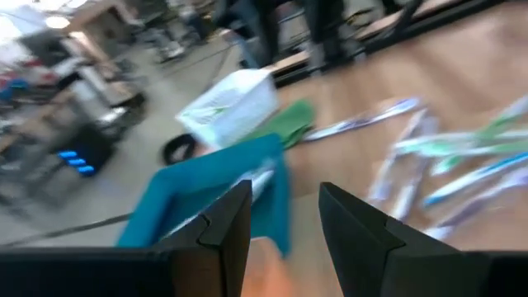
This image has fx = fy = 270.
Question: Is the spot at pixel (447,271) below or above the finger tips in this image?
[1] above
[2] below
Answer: 2

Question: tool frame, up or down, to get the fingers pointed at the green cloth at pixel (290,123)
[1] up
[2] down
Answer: 2

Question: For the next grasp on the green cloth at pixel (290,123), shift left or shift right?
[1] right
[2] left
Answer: 1

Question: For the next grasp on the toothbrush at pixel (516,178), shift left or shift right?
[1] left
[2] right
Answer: 2

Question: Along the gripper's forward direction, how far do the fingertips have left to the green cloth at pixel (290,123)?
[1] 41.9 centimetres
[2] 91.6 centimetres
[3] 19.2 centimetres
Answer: 1

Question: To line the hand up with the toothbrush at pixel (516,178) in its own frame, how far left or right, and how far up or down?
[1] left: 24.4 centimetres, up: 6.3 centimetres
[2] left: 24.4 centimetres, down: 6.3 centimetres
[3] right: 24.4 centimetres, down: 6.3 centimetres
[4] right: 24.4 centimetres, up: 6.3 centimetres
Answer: 3

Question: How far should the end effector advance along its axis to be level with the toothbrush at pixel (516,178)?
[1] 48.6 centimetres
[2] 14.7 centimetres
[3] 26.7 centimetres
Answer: 2

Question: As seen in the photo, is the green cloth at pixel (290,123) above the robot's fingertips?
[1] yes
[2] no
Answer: 1

